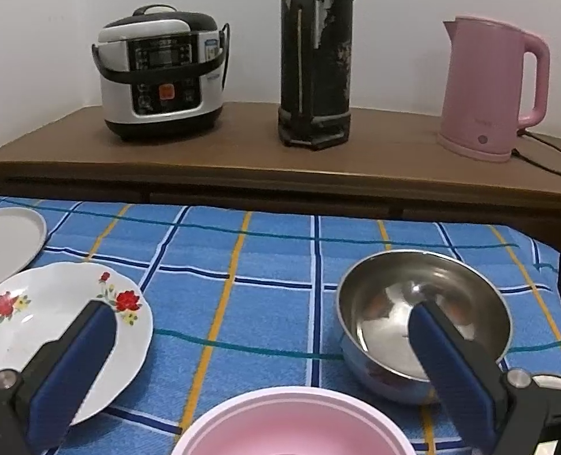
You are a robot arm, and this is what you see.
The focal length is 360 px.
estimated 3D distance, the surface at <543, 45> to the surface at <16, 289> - 78.3 centimeters
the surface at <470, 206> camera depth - 43.5 centimeters
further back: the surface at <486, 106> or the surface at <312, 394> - The surface at <486, 106>
